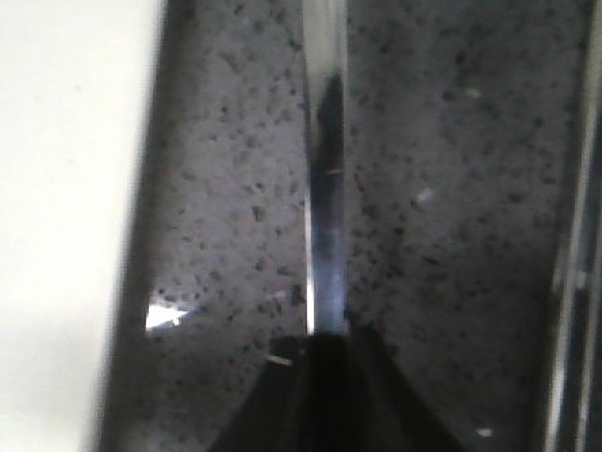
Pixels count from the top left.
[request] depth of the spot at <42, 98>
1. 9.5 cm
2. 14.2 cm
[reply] 2.
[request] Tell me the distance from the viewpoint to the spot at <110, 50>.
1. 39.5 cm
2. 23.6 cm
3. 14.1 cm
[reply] 3.
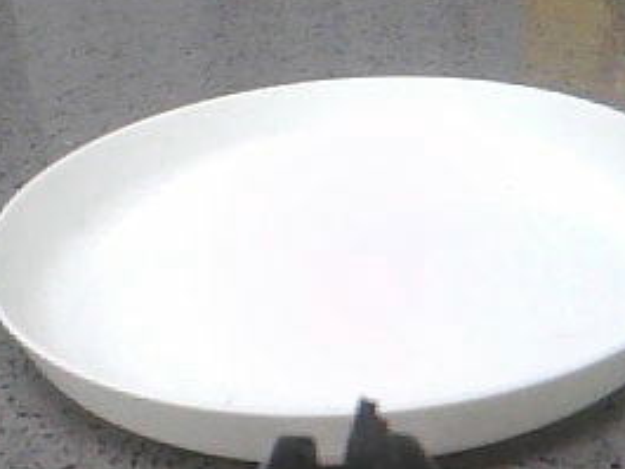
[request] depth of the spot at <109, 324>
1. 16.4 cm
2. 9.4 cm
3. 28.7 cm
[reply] 3.
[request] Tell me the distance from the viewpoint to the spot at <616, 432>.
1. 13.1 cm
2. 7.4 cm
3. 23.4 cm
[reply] 3.
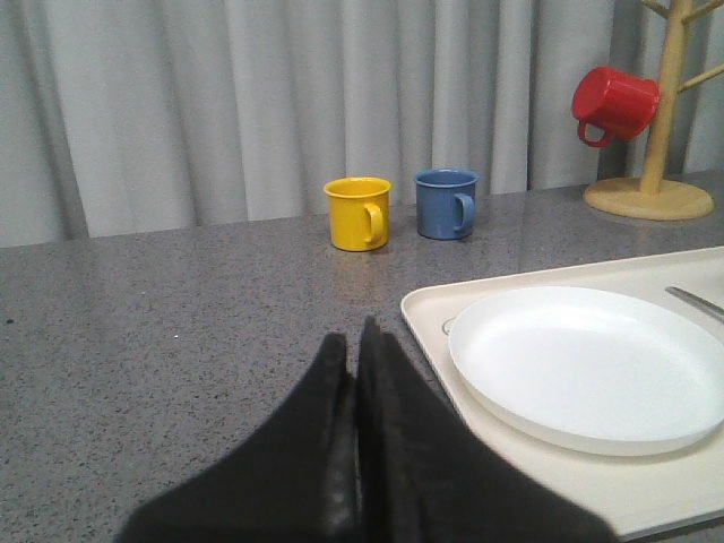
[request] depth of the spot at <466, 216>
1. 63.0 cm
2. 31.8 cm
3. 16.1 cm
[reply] 1.
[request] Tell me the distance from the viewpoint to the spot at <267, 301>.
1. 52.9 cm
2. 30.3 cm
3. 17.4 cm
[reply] 1.
